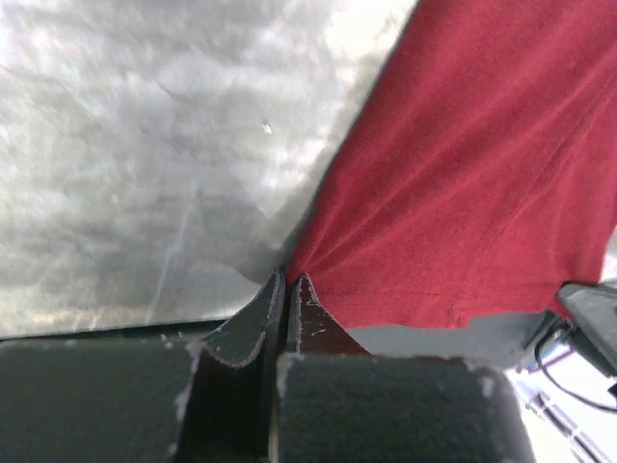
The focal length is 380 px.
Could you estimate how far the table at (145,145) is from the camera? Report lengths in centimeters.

about 9.6 cm

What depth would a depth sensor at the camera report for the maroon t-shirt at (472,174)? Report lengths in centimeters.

about 15.7 cm

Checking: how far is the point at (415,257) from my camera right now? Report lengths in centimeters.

about 17.6 cm

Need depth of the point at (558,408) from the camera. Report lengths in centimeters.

about 65.6 cm

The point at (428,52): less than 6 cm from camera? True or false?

false

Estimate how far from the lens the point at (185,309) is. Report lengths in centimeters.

about 13.9 cm

